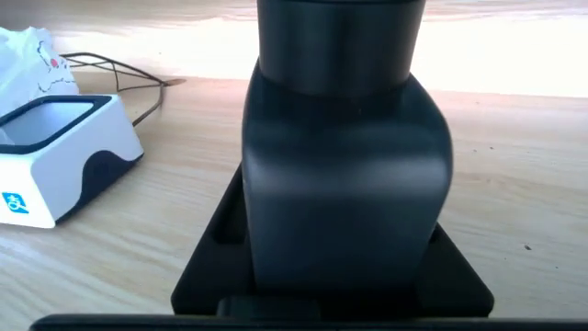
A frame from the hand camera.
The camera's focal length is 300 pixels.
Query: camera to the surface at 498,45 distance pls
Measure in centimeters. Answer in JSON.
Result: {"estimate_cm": 36.3}
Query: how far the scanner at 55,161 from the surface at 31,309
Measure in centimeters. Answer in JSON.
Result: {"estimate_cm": 9.8}
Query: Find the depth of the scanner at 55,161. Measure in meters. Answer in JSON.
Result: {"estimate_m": 0.214}
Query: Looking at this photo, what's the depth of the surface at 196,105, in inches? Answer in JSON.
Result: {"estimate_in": 17.1}
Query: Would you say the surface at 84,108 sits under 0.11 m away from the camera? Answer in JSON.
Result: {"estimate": false}
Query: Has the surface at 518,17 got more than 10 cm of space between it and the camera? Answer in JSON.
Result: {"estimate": true}
